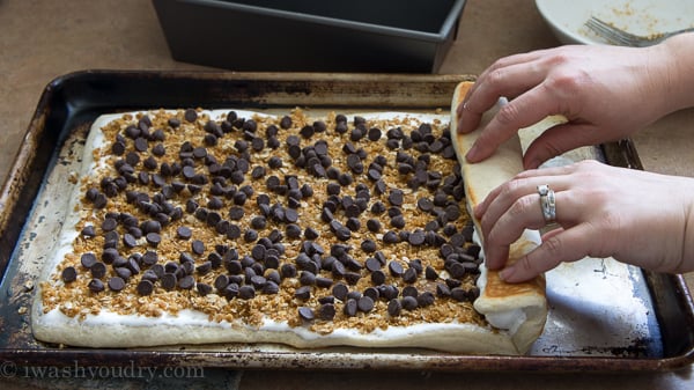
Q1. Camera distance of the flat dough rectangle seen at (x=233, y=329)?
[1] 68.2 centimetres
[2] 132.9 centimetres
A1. 1

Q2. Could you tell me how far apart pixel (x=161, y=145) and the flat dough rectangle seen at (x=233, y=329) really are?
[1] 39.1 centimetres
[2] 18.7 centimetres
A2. 2

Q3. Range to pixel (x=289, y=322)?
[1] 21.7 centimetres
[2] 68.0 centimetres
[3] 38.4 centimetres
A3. 2

